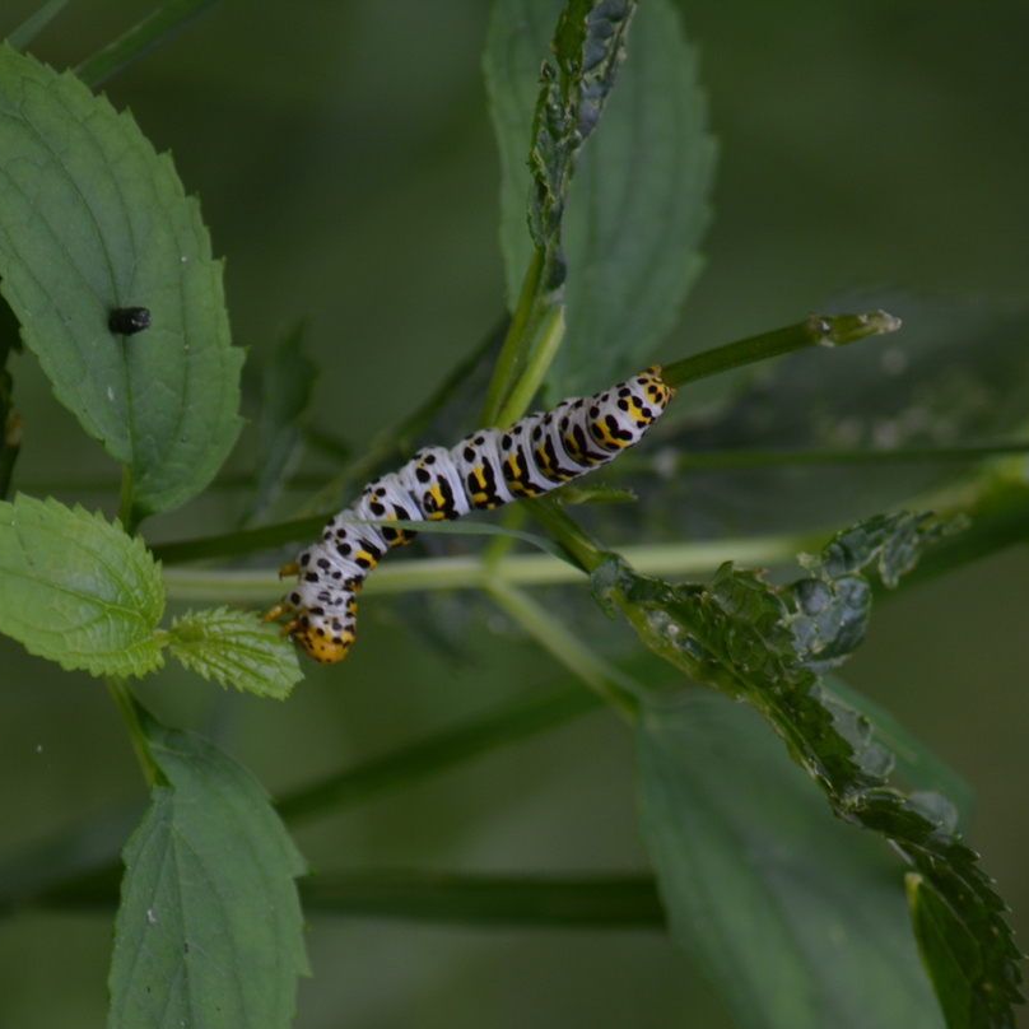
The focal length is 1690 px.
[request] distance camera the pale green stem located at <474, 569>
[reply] 16.1 cm
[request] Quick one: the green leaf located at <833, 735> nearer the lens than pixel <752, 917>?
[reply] yes
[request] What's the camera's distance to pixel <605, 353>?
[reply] 16.7 cm
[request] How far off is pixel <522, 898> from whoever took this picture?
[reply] 18.0 cm
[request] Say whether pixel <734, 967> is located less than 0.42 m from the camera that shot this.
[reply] yes
